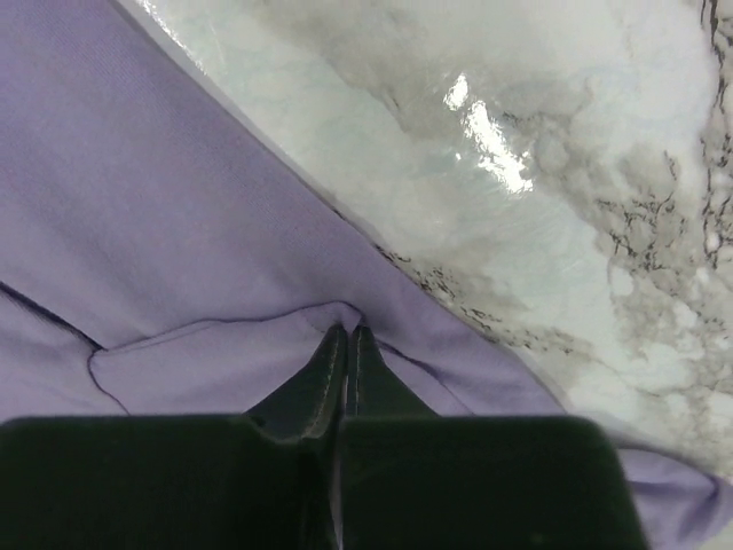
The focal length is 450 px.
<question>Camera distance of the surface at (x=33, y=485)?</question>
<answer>Around 3.1 centimeters.</answer>
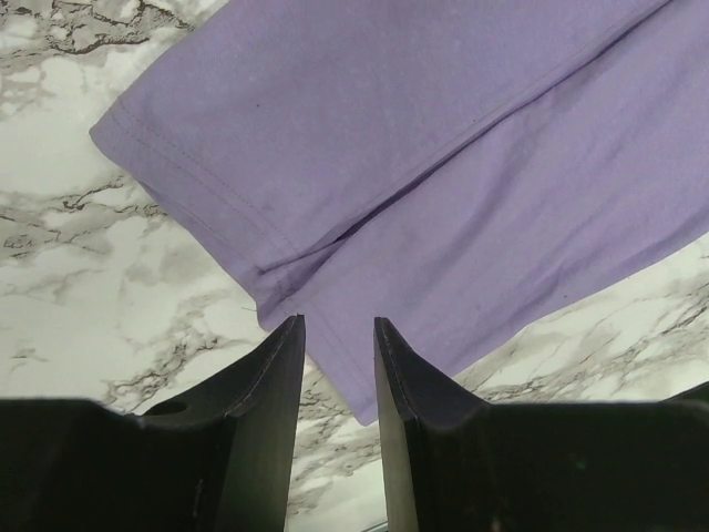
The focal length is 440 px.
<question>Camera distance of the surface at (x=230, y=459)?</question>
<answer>Around 6.5 centimeters.</answer>
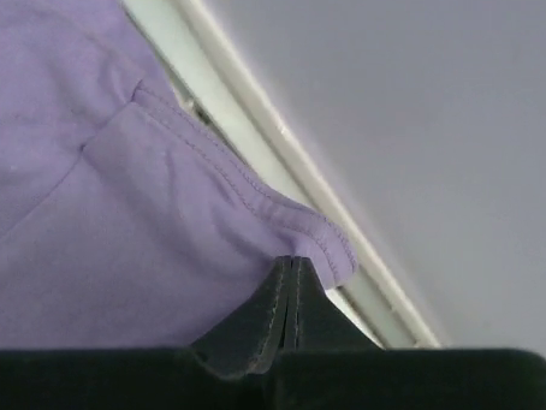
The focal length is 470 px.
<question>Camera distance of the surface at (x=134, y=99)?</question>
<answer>Around 17.3 centimeters.</answer>
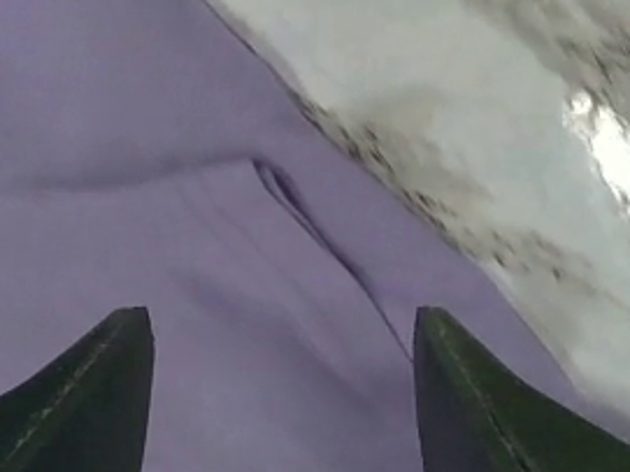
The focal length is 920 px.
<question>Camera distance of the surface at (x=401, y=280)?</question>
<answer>Around 24.7 centimeters.</answer>
